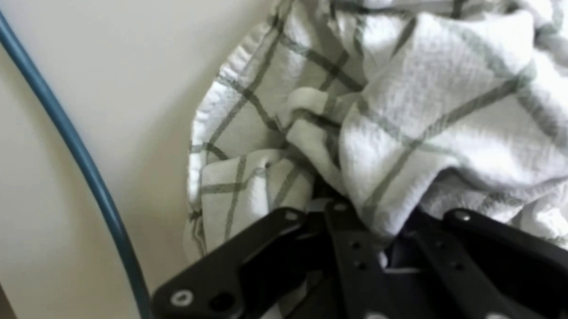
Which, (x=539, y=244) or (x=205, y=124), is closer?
(x=539, y=244)

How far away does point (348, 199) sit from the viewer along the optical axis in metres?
0.134

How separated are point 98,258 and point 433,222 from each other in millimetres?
246

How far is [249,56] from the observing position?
6.43 inches

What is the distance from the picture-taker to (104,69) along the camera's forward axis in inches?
7.82

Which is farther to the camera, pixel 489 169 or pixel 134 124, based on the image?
pixel 134 124

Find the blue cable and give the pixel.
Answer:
(80,148)

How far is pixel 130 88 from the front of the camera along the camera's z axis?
0.651 feet

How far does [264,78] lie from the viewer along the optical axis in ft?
0.548

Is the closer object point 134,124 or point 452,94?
point 452,94

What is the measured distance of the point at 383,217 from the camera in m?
0.118

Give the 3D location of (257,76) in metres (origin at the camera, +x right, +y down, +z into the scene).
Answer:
(-0.013, -0.041, 0.168)

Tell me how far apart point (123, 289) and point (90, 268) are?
0.104 ft

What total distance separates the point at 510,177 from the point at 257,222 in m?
0.088

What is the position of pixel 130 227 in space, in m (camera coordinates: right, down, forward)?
(-0.106, 0.047, 0.237)

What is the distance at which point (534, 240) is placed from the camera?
10.5 centimetres

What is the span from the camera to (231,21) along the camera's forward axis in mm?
169

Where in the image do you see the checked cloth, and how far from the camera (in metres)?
(452, 107), 0.117 metres

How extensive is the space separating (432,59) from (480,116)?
26 millimetres
